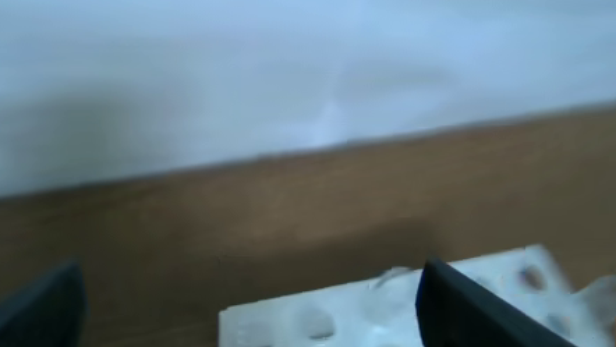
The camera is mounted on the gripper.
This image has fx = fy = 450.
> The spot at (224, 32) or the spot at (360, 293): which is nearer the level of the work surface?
spot at (360, 293)
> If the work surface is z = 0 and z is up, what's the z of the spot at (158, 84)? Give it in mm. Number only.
95
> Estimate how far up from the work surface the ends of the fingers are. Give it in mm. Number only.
213
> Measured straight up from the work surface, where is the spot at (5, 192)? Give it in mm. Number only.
0
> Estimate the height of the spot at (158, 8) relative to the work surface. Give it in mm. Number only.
154
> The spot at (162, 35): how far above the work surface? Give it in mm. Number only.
134
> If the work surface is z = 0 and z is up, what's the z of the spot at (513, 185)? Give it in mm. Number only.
0
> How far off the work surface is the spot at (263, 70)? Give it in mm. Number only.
96
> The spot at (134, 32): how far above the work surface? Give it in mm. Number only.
139
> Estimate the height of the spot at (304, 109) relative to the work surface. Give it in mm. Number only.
52
